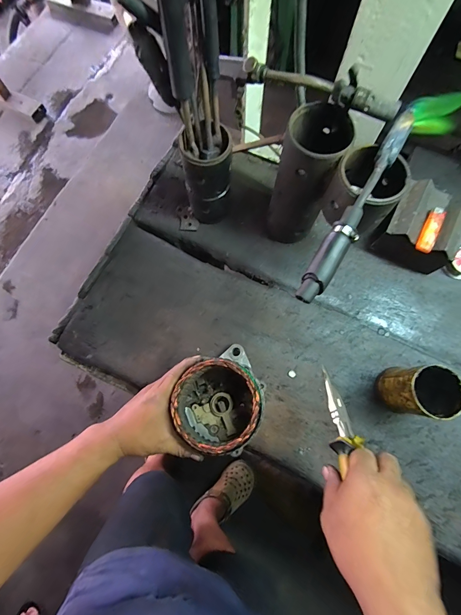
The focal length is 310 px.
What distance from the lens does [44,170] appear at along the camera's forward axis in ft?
6.59

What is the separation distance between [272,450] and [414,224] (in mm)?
451

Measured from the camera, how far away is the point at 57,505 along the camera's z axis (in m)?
0.38

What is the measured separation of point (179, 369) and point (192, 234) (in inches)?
11.12

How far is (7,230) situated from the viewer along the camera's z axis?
6.117 feet

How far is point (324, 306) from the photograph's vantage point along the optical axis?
588 millimetres

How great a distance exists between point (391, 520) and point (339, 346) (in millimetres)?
306

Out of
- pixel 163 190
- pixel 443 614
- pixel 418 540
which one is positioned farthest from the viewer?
pixel 163 190

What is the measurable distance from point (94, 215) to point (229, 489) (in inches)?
61.24

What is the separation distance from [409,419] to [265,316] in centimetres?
30.1

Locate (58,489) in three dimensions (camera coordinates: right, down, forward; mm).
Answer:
(-210, 223, 383)

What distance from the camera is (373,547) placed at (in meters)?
0.27

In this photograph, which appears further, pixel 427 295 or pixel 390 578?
pixel 427 295

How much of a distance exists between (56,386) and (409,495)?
1428mm

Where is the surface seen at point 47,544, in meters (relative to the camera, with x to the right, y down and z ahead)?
(-0.713, 0.921, 1.218)

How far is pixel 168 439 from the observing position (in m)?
0.45

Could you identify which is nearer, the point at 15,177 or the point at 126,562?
the point at 126,562

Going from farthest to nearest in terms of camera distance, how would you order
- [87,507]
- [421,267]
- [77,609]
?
[87,507]
[421,267]
[77,609]

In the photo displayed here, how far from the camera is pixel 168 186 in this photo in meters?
0.64

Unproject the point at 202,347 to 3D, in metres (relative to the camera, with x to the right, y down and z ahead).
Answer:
(-0.051, 0.074, 0.578)

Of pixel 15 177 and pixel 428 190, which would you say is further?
pixel 15 177

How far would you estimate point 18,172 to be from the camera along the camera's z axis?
199.9 cm

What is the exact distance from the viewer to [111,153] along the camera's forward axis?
1745 millimetres
